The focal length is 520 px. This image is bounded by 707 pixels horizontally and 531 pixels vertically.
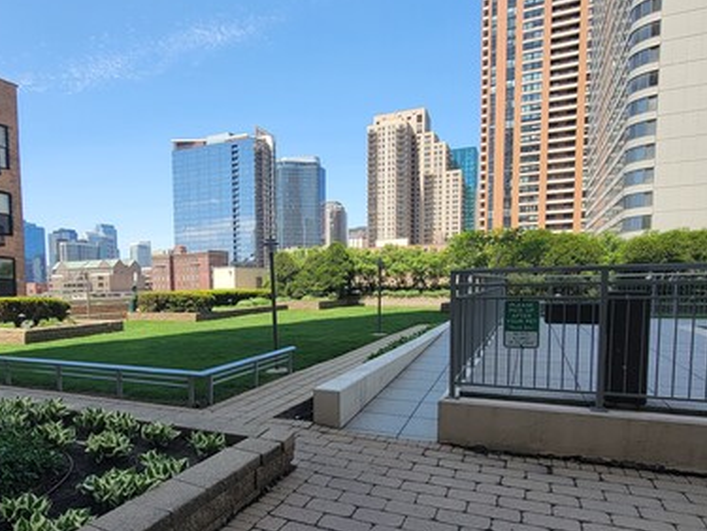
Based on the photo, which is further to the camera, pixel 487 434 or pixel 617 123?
pixel 617 123

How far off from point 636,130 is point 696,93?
5.71 m

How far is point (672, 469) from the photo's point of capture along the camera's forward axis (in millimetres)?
4732

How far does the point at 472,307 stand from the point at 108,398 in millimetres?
5238

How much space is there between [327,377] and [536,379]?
407 centimetres

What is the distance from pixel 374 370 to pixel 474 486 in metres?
3.25

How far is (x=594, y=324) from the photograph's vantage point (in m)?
5.75

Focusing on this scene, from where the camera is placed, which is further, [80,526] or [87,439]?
[87,439]

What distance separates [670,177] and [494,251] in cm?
2361

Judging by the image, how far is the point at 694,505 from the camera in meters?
4.11

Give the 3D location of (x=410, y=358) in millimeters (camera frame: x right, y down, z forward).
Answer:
(1052, 1897, 10399)

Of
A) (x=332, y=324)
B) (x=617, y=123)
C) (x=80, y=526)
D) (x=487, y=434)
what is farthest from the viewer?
(x=617, y=123)

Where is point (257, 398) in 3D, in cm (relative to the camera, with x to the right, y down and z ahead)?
(-145, 199, 743)

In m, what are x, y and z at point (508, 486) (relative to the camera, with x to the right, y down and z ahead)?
(1.25, 1.86, 4.37)

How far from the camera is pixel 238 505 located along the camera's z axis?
12.3 feet

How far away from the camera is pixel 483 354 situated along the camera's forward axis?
5962 mm

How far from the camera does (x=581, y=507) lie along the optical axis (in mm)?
4012

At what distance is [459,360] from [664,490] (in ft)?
6.56

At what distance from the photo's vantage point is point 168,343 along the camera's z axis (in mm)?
14565

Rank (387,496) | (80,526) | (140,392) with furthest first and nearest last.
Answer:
(140,392), (387,496), (80,526)

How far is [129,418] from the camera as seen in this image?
5.19m

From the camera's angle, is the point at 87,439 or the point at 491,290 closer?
the point at 87,439

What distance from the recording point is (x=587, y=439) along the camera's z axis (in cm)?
497
